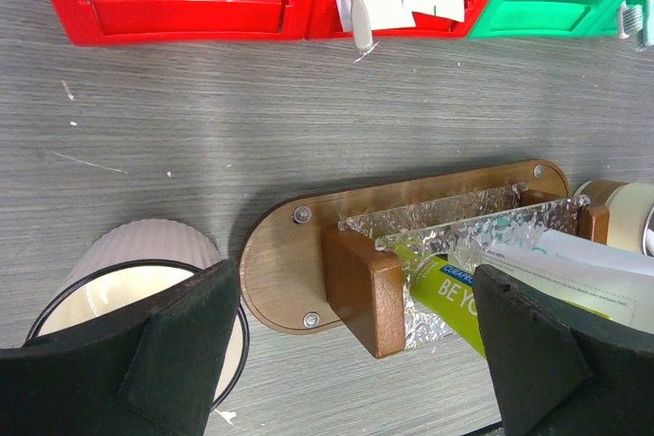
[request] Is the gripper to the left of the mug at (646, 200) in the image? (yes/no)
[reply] Yes
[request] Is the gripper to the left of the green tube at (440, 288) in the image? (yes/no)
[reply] Yes
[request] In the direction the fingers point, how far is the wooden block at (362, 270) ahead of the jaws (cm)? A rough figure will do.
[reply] 3 cm ahead.
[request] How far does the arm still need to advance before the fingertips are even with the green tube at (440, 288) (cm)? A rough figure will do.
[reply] About 3 cm, forward only.
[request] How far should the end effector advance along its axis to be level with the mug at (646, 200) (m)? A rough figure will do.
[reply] 0.15 m or so.
